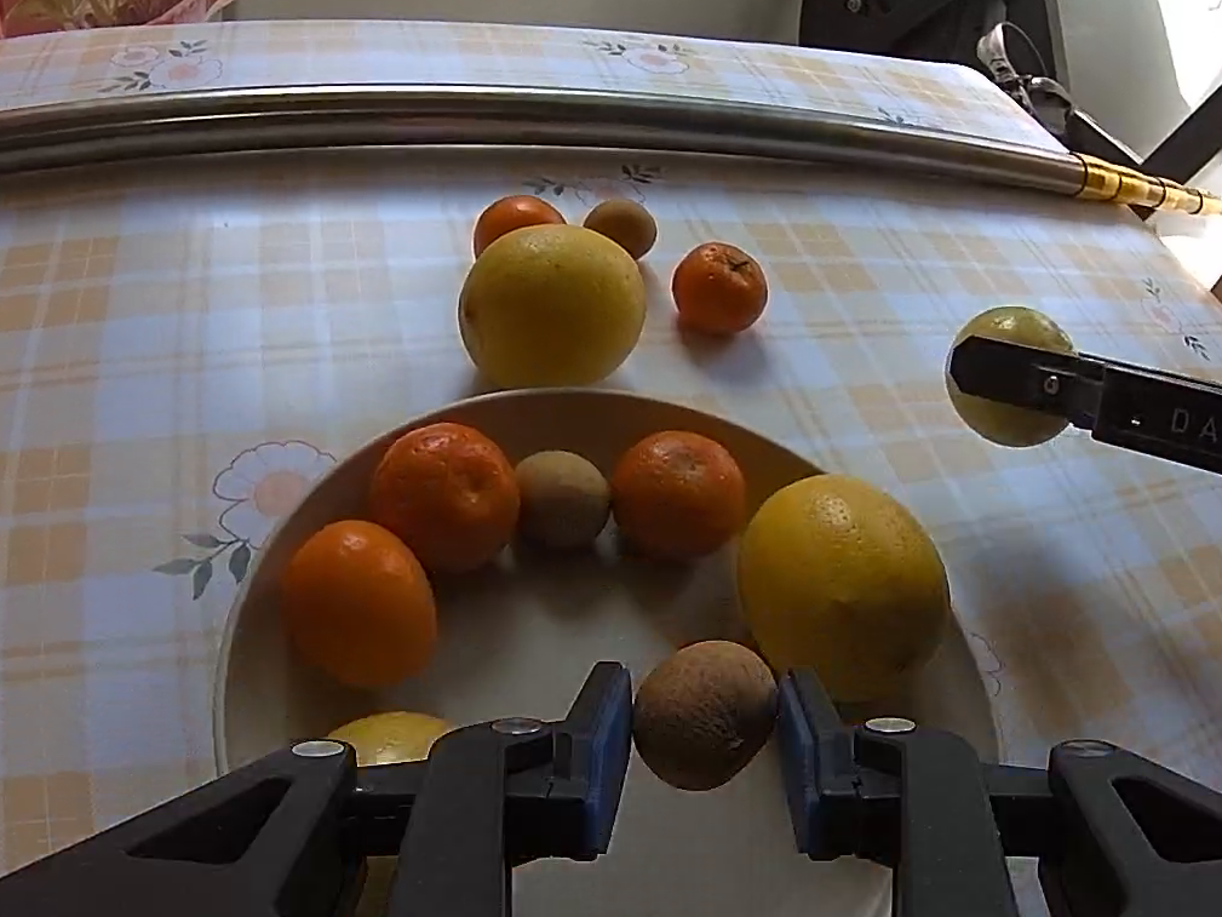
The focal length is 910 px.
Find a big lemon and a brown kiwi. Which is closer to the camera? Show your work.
Big lemon: at (551, 307), depth ≈ 26.3 cm
Brown kiwi: at (703, 723), depth ≈ 13.3 cm
Depths: 13.3 < 26.3
Closer: brown kiwi
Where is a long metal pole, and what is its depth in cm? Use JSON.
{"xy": [472, 119], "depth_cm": 36.3}
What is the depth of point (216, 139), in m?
0.317
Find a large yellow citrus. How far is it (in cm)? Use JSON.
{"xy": [843, 585], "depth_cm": 21.6}
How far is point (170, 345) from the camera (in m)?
0.260
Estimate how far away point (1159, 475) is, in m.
0.378
